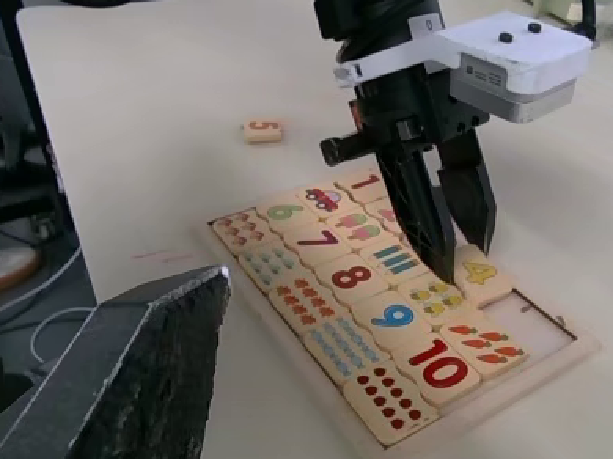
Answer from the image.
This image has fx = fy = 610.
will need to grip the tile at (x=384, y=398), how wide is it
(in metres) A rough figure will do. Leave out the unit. 0.04
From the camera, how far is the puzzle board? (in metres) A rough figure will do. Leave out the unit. 0.28
